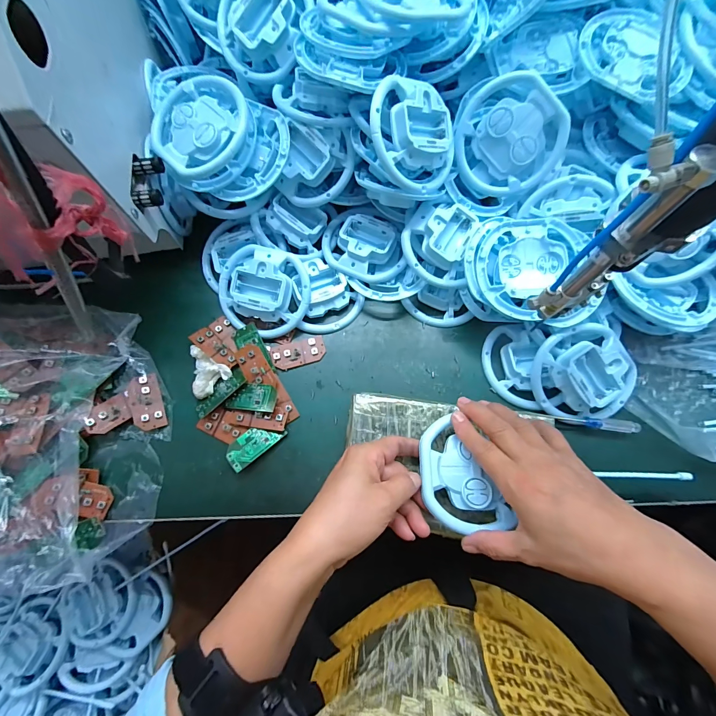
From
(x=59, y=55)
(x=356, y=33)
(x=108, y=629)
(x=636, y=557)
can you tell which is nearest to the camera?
(x=636, y=557)

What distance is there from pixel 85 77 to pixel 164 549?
0.54m

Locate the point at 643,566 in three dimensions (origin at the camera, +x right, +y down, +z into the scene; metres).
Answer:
(0.170, 0.125, 0.206)

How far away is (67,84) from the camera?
0.26 metres

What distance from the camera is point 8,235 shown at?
17.5cm

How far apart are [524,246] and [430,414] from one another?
195 mm

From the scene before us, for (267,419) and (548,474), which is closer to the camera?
(548,474)

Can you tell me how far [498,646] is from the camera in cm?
27.9

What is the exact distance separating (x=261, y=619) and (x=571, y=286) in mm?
310

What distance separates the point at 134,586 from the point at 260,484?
0.30 metres

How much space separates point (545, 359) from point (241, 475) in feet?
1.09

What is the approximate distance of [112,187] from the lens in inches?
11.62

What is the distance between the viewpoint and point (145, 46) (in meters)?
0.40

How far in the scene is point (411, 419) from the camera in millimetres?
348

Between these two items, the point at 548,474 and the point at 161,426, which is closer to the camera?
the point at 548,474

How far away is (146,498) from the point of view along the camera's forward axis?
0.34m

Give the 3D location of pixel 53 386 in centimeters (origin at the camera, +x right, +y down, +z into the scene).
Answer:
(-30.4, 2.9, 34.4)

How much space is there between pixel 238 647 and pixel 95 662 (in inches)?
17.01

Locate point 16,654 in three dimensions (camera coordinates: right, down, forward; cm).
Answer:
(-44.3, 38.5, 44.7)

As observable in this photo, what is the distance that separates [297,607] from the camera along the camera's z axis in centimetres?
23.7

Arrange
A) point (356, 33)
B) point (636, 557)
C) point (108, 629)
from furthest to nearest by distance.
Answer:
point (108, 629) → point (356, 33) → point (636, 557)

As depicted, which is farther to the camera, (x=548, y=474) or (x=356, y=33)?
(x=356, y=33)

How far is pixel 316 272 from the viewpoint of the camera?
40.4 cm
